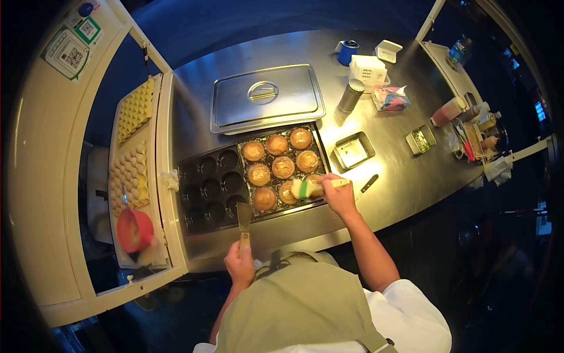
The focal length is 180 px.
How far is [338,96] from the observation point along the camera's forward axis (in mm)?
751

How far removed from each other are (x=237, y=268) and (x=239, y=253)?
0.174ft

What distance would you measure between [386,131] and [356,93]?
0.238 metres

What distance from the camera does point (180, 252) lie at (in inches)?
23.34

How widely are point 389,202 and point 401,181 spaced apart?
0.100 m

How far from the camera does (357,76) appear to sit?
60.8 centimetres

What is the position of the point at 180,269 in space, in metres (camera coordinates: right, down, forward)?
(-0.398, 0.344, 0.549)

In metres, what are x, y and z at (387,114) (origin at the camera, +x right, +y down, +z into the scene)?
(0.451, -0.288, 0.664)

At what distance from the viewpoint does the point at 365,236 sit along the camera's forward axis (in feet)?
1.250

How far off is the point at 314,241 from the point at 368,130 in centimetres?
52.2

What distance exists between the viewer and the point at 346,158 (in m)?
0.640

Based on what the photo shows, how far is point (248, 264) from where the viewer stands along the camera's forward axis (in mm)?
407

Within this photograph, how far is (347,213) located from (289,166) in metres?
0.269

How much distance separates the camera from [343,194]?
0.415 m

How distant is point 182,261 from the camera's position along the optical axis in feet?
1.927

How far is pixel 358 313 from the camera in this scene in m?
0.193

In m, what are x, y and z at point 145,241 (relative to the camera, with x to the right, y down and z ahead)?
(-0.450, 0.199, 0.431)
